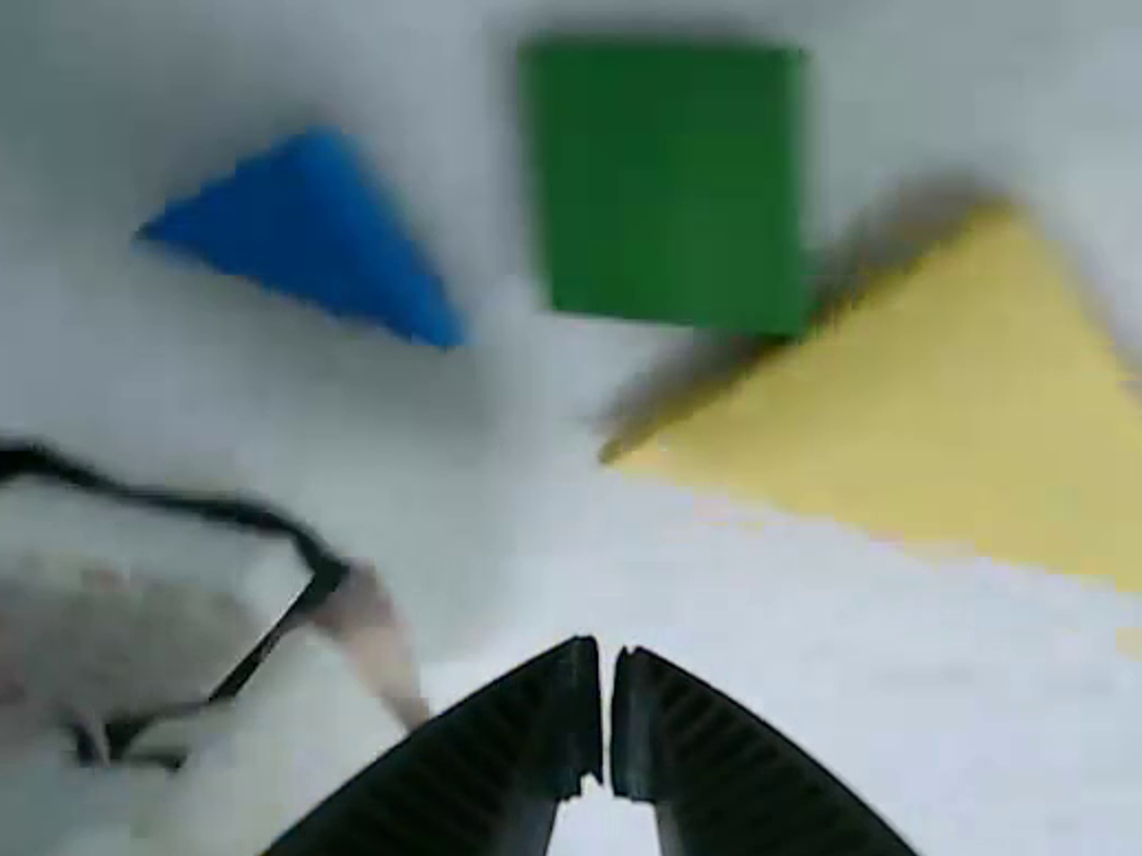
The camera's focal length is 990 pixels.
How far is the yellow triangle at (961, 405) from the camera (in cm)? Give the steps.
Actual size ≈ 4.7 cm
Opposite edges: (927, 544), (1008, 217)
Apparent size = sqrt((1008 - 927)^2 + (544 - 217)^2) = 337 px
Depth = focal length * actual size / apparent size = 990 * 4.7 / 337 = 13.8 cm
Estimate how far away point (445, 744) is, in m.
0.107
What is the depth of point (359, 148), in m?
0.137
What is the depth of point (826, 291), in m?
0.140
